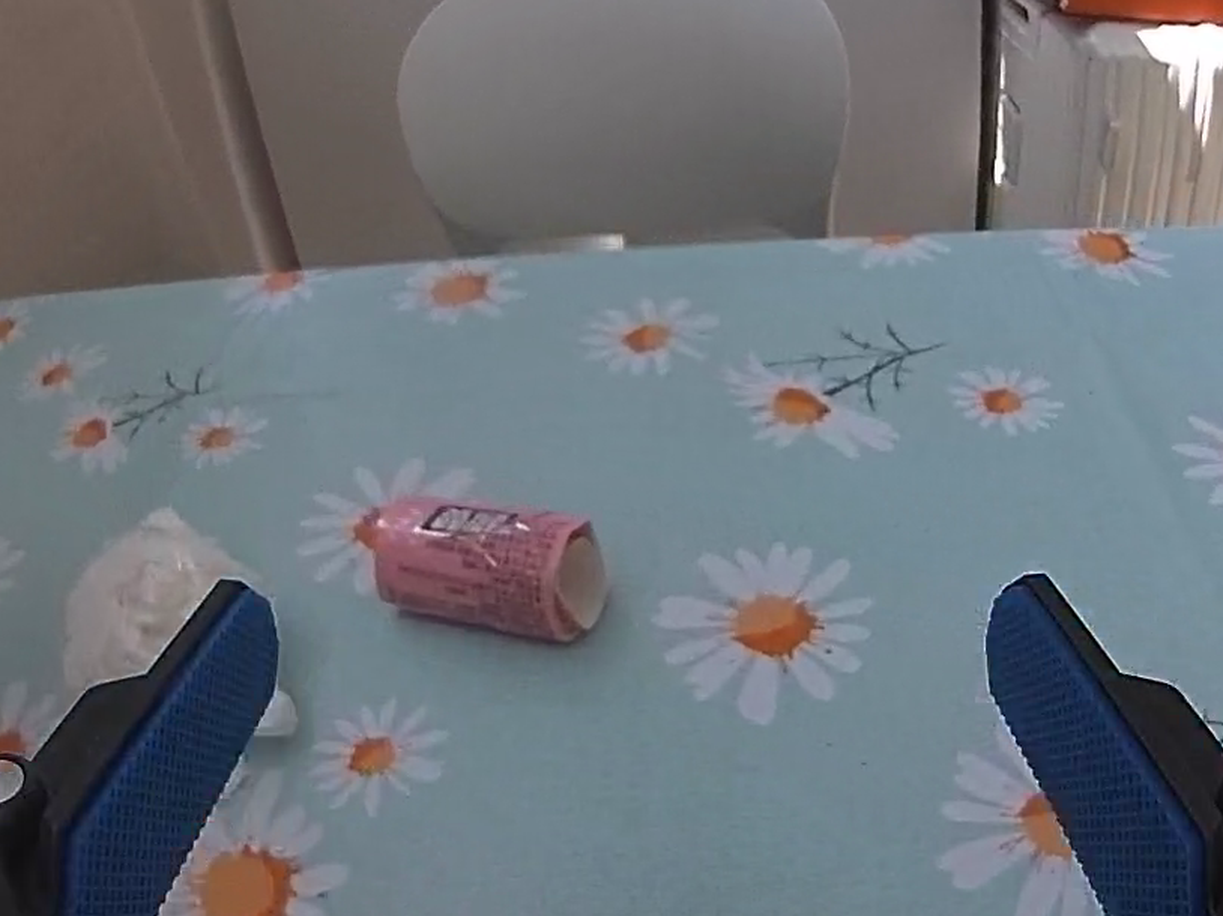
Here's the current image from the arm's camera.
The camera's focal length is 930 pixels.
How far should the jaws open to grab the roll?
That'd be about 36 mm.
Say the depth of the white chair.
Roughly 787 mm from the viewpoint.
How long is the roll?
70 mm, roughly.
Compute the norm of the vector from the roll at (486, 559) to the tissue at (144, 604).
Roughly 95 mm.
